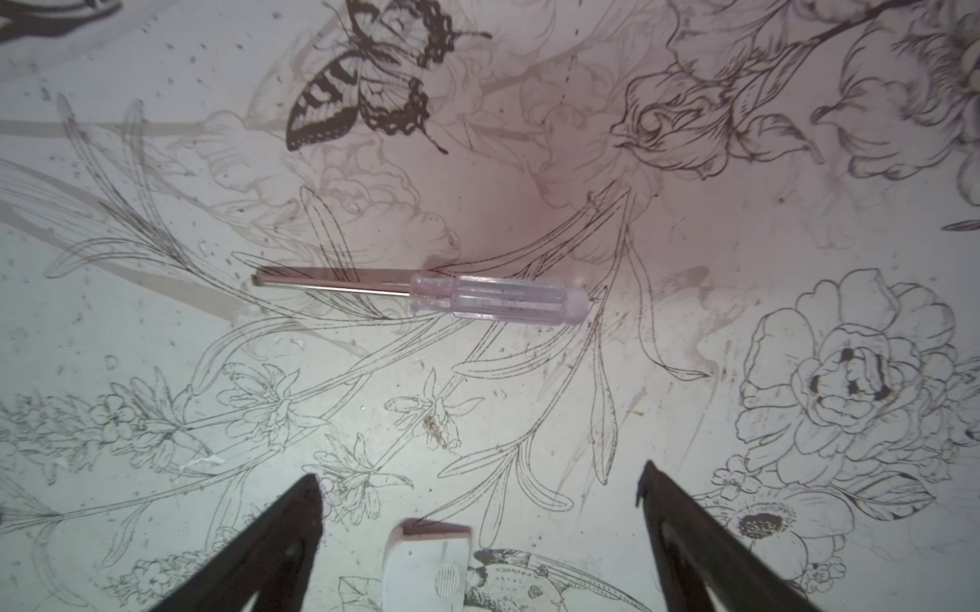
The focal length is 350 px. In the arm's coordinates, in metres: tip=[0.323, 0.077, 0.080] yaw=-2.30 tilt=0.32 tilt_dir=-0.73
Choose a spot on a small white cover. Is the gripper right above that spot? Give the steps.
Small white cover: pixel (426, 561)
Where the gripper would land: (477, 386)
Offset right in the picture ≈ -0.025 m
Offset up in the picture ≈ -0.086 m
Picture right, in the arm's axes = (cos(yaw), sin(yaw)) = (cos(-2.30), sin(-2.30)) = (-0.666, -0.746)
Picture up, in the arm's axes = (-sin(yaw), cos(yaw)) = (0.746, -0.666)
Move = offset right · picture right + offset up · picture up = -0.025 · (-0.666, -0.746) + (-0.086) · (0.746, -0.666) = (-0.048, 0.076) m
New position = tip + move = (0.323, 0.077) + (-0.048, 0.076) = (0.275, 0.153) m
Length of the move = √((-0.048)² + 0.076²) = 0.090 m
Lined up (within 0.02 m)? 0.090 ≥ 0.02, so no
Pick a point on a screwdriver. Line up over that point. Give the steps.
Screwdriver: pixel (466, 294)
Where the gripper would land: (477, 386)
Offset right in the picture ≈ -0.005 m
Offset up in the picture ≈ 0.042 m
Picture right, in the arm's axes = (cos(yaw), sin(yaw)) = (cos(-2.30), sin(-2.30)) = (-0.666, -0.746)
Picture up, in the arm's axes = (-sin(yaw), cos(yaw)) = (0.746, -0.666)
Move = offset right · picture right + offset up · picture up = -0.005 · (-0.666, -0.746) + 0.042 · (0.746, -0.666) = (0.035, -0.024) m
New position = tip + move = (0.323, 0.077) + (0.035, -0.024) = (0.358, 0.053) m
Length of the move = √(0.035² + (-0.024)²) = 0.042 m
Already lined up (within 0.02 m)? 0.042 ≥ 0.02, so no
